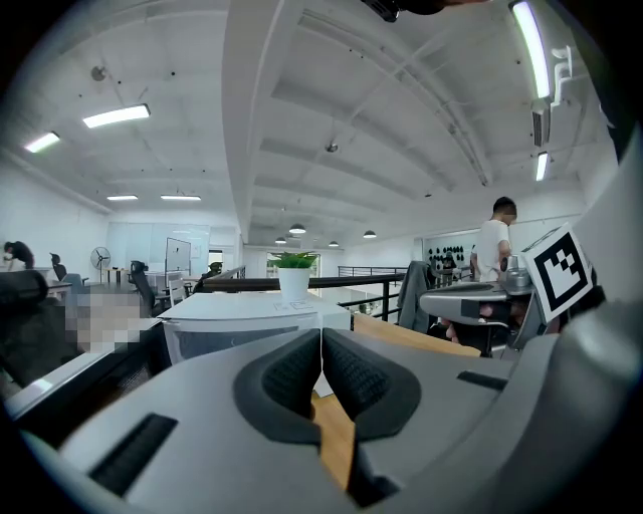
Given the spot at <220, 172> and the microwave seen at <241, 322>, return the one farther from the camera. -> the spot at <220, 172>
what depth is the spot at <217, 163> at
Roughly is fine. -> 3.2 m
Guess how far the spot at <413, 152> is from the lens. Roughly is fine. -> 2.9 m
